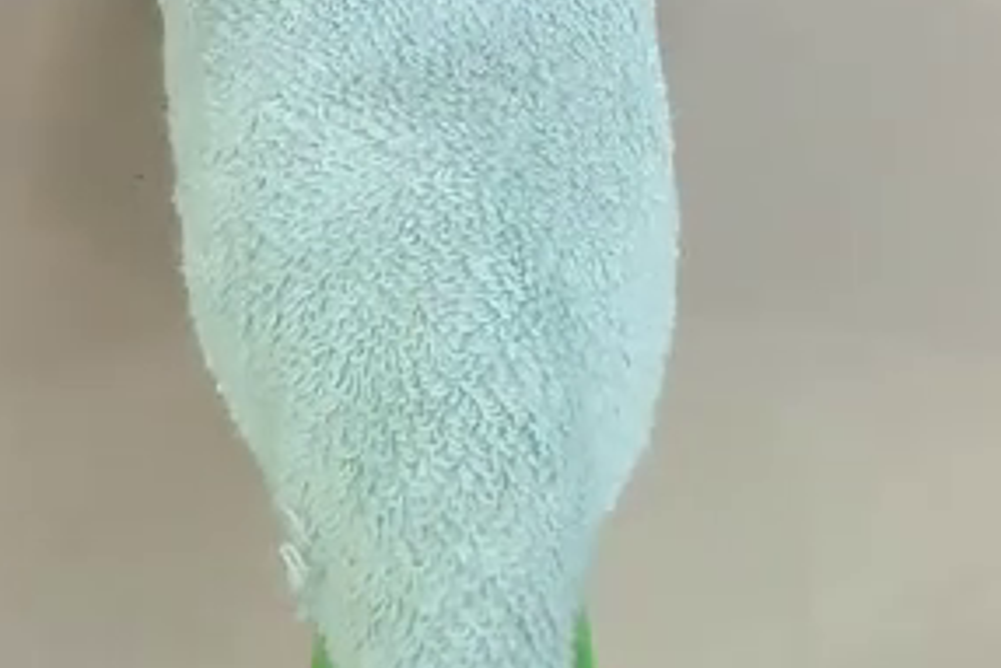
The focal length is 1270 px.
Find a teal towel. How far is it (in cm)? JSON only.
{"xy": [418, 127], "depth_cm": 14.5}
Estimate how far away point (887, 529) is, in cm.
33.9
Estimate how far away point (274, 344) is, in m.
0.142
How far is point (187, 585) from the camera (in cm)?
31.7
